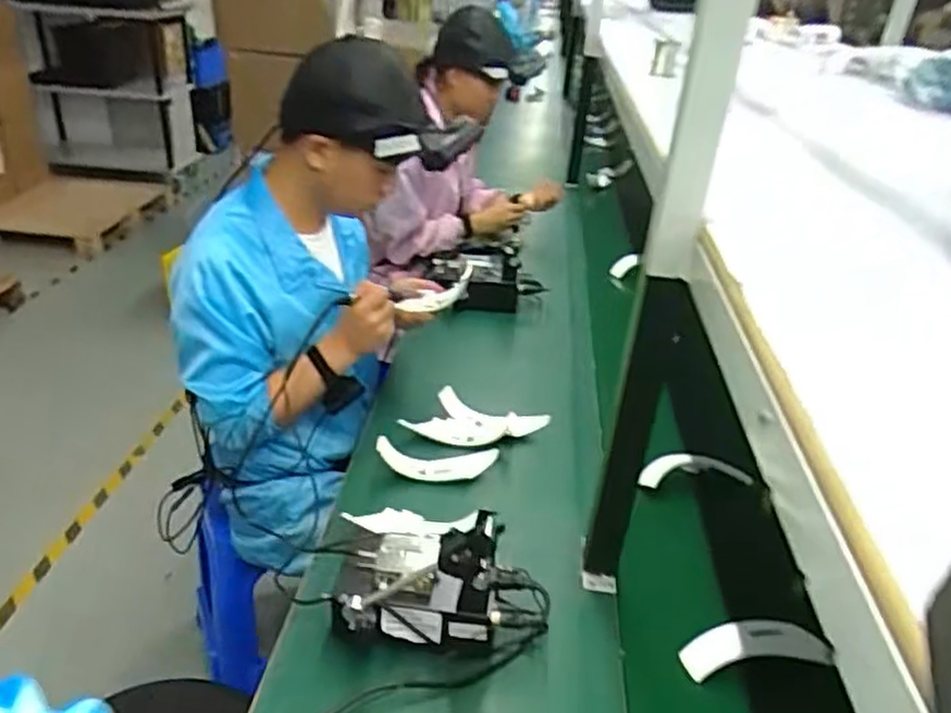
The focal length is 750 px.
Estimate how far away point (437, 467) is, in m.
1.10
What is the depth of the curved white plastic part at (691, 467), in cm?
115.3
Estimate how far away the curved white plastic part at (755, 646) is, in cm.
84.4
